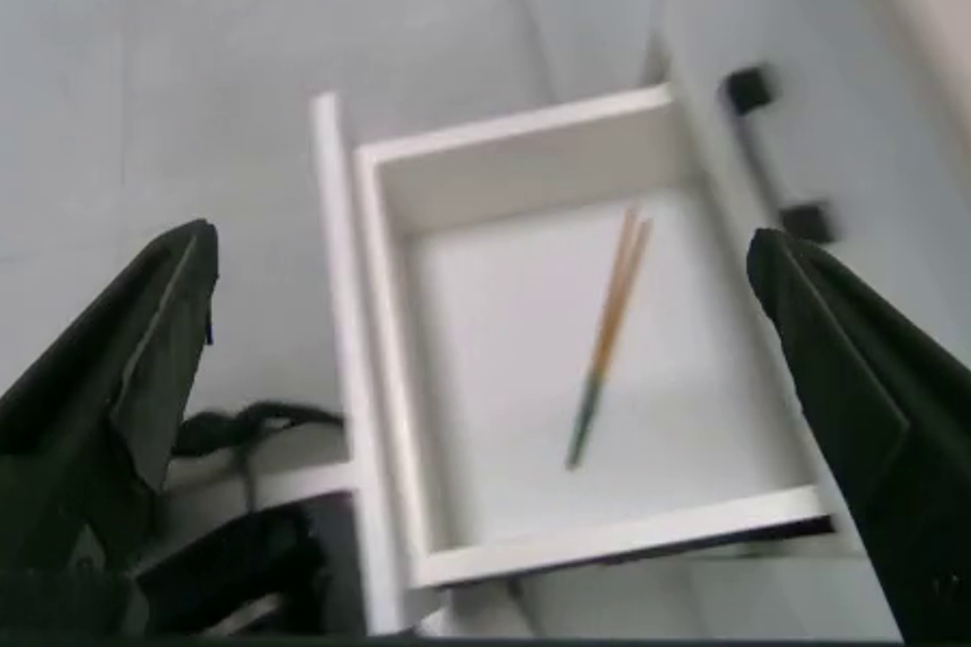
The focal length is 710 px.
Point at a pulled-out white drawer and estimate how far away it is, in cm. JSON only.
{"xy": [473, 210], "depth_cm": 64.0}
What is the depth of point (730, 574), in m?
0.560
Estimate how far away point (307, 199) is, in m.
1.111
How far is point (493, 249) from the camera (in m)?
0.640
